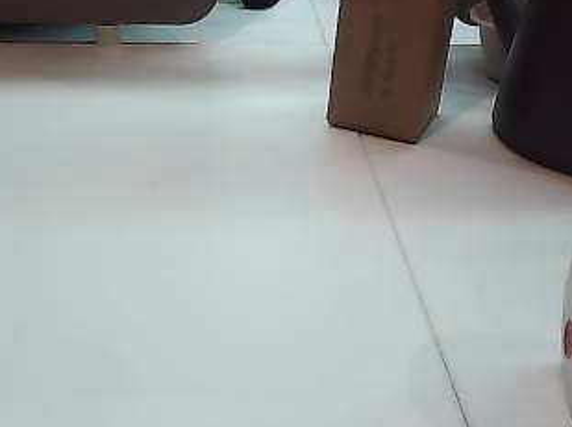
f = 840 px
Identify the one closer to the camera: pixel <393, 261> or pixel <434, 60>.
That's pixel <393, 261>.
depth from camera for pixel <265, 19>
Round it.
It's roughly 35 in from the lens.
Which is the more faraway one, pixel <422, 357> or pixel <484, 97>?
It's pixel <484, 97>.
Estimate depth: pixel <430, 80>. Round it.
23 in.
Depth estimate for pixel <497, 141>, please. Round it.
It's about 24 in away.
